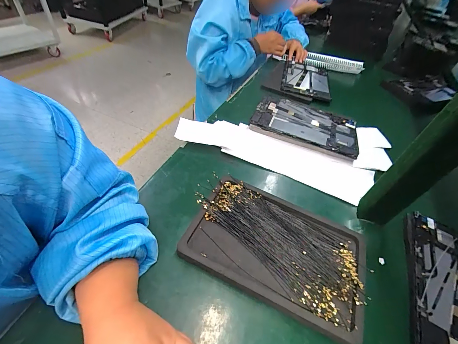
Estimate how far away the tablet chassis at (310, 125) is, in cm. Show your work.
Opposite edges: (254, 111), (358, 143)
True size ≈ 26.3 cm
Size in the image = √((358 - 254)² + (143 - 111)²) = 109 px
Focal length ≈ 230 px
Depth = focal length × true size / size in the image = 230 × 26.3 / 109 = 55.5 cm
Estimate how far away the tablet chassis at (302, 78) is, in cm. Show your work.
Opposite edges: (282, 74), (329, 87)
True size ≈ 16.0 cm
Size in the image = √((329 - 282)² + (87 - 74)²) = 49 px
Depth = focal length × true size / size in the image = 230 × 16.0 / 49 = 75.1 cm
